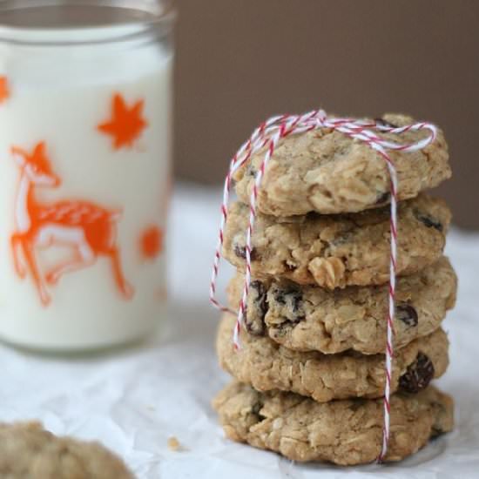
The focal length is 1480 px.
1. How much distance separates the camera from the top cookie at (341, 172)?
16.7 inches.
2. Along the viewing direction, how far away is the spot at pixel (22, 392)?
20.4 inches.
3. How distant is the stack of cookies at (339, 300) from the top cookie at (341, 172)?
1.7 inches.
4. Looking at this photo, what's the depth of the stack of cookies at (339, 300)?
17.4 inches.
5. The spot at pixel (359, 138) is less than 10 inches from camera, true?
No.
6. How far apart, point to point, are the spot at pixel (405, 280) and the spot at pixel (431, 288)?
0.3 inches.
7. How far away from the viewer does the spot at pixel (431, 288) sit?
17.8 inches.
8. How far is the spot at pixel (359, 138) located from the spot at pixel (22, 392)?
6.3 inches.
